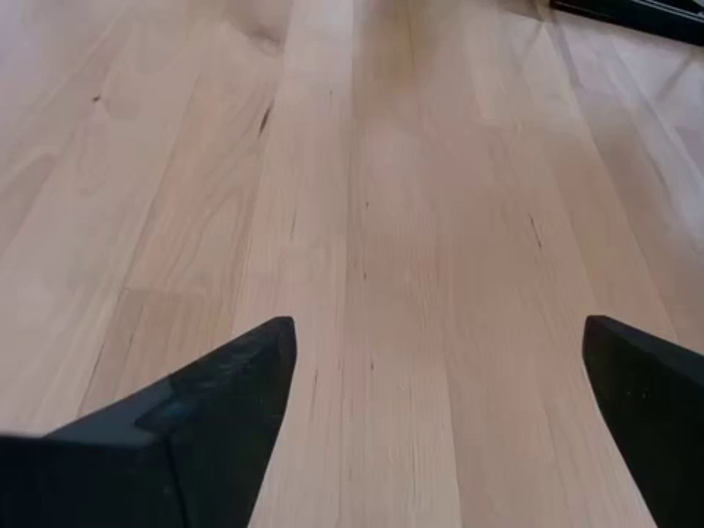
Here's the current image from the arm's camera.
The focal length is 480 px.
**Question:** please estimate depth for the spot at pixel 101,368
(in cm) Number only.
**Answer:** 18.3

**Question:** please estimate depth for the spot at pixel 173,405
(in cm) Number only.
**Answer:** 6.8

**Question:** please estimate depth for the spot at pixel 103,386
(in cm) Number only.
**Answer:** 18.0

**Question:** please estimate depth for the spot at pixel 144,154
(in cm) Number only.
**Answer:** 24.8

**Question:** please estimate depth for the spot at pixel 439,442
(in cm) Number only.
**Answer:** 19.0

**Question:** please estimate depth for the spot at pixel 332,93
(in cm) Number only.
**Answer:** 31.1

